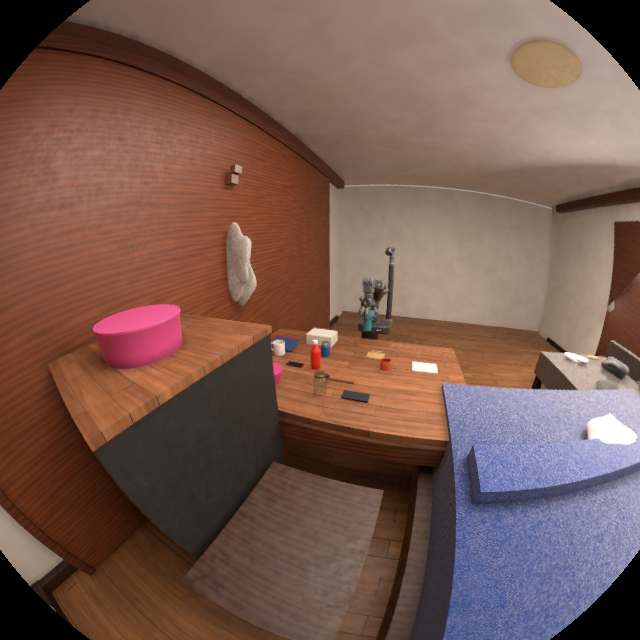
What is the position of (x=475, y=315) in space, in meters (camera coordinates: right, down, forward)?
(3.582, -0.104, 4.663)

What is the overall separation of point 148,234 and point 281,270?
5.048 feet

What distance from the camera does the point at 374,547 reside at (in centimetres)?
90.0

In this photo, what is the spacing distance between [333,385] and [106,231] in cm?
149.4

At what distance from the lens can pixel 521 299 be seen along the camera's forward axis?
4.115 m

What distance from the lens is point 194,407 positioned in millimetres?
609

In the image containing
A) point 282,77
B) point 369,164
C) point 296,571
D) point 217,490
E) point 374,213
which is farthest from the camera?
point 374,213

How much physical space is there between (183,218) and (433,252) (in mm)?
4869

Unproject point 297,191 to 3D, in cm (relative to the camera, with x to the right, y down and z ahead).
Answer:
(-26.7, -152.4, 252.6)

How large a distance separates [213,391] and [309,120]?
8.801 feet

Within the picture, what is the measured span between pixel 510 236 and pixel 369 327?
4.869 metres

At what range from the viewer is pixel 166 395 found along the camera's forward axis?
1.663 ft

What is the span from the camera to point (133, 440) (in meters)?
0.398

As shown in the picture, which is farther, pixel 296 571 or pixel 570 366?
pixel 570 366

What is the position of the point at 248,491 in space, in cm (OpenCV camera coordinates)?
(-33.7, 80.8, 88.0)

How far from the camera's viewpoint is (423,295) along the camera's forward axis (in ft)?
16.407

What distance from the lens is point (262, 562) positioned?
1.682 ft

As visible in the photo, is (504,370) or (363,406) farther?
(504,370)

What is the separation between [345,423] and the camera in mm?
1046

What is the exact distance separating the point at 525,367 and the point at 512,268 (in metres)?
2.598

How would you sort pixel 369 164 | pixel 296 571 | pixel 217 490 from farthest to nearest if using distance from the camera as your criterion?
pixel 369 164 > pixel 217 490 > pixel 296 571

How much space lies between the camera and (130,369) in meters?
0.580

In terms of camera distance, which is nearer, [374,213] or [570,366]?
[570,366]
